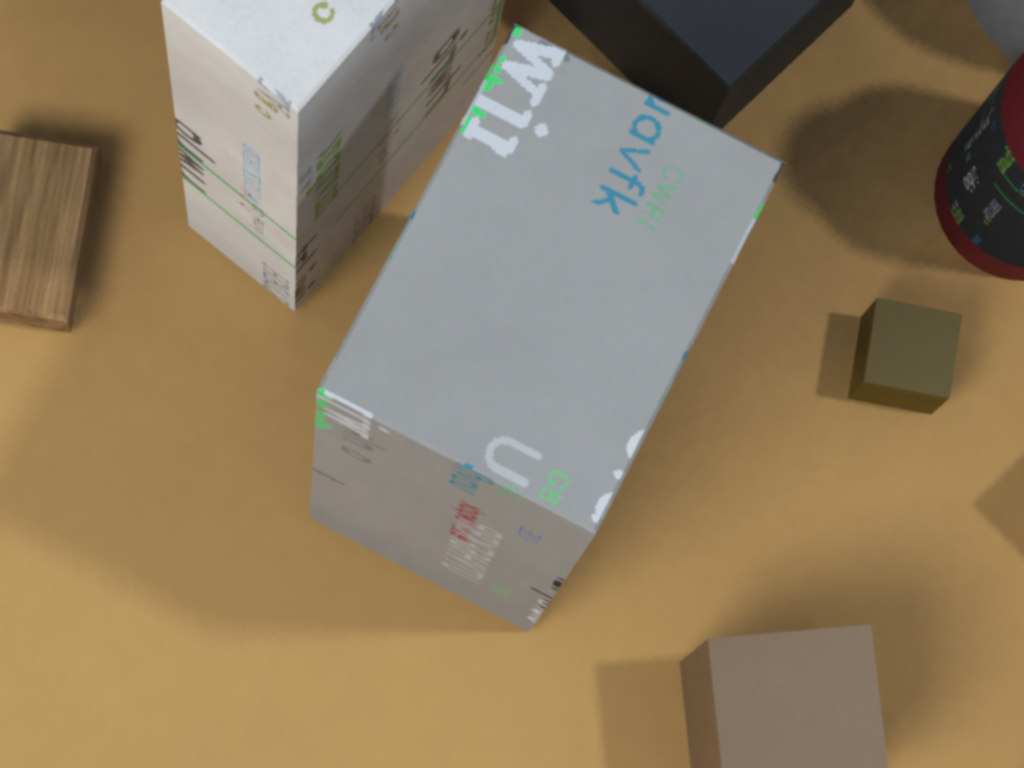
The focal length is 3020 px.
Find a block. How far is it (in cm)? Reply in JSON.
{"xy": [905, 356], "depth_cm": 79.5}
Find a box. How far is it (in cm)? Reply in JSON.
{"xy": [529, 326], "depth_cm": 63.3}
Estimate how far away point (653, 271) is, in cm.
63.7
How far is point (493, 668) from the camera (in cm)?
79.4
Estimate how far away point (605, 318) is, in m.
0.634
